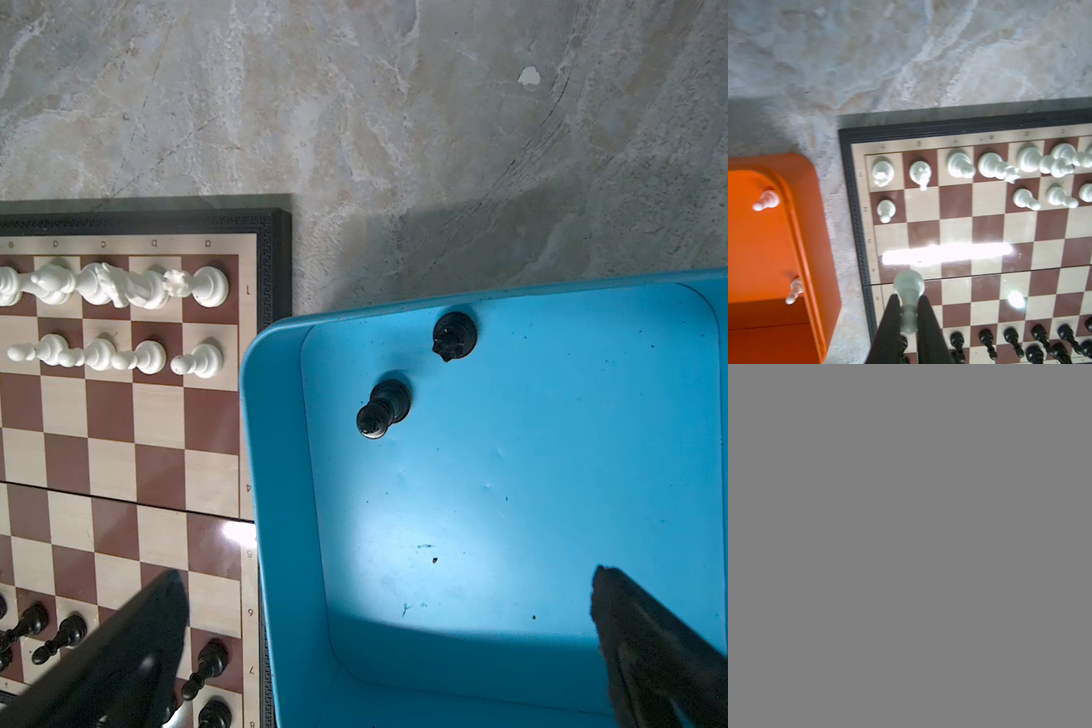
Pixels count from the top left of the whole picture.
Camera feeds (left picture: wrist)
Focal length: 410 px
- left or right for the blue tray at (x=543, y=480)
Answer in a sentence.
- With the gripper as reference, the blue tray at (x=543, y=480) sits to the right.
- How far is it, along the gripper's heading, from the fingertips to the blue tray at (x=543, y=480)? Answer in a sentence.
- The approach-axis offset between the TCP and the blue tray at (x=543, y=480) is 3 inches.
